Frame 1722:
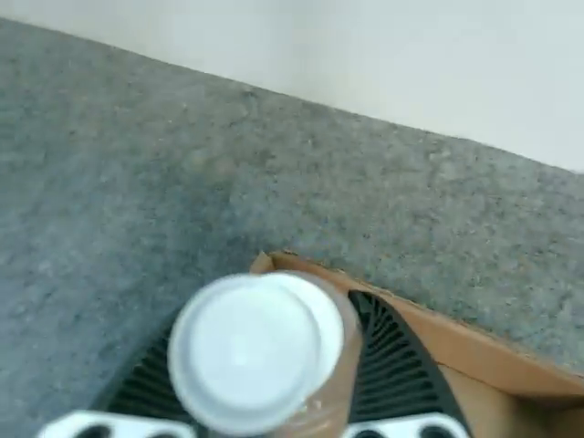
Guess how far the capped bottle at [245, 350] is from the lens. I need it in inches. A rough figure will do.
3 inches
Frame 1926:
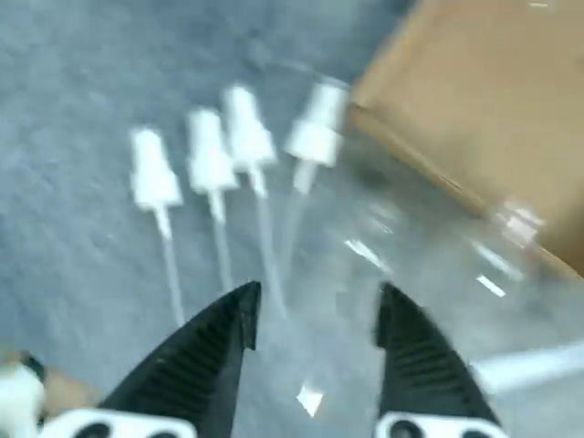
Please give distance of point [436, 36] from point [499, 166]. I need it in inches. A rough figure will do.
3 inches
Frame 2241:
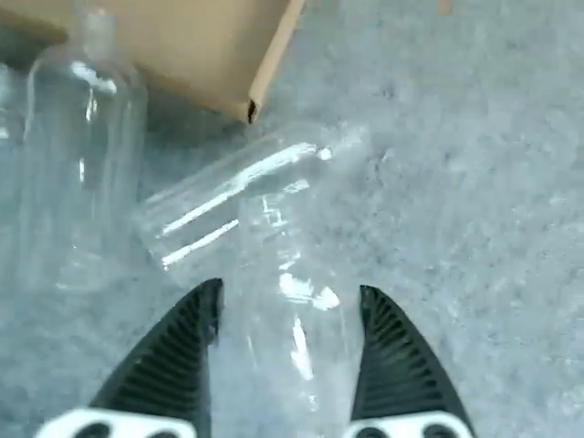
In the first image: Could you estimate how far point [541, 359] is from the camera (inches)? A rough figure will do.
6 inches
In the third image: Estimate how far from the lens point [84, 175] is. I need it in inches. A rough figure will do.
8 inches
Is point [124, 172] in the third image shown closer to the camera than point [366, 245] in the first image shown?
Yep
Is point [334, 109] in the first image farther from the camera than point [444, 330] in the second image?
Yep
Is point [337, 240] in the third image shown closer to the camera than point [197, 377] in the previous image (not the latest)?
Nope
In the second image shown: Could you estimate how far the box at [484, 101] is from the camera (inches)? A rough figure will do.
8 inches
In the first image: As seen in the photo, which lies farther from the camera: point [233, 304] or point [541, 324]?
Point [541, 324]
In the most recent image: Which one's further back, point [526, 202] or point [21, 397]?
Point [526, 202]
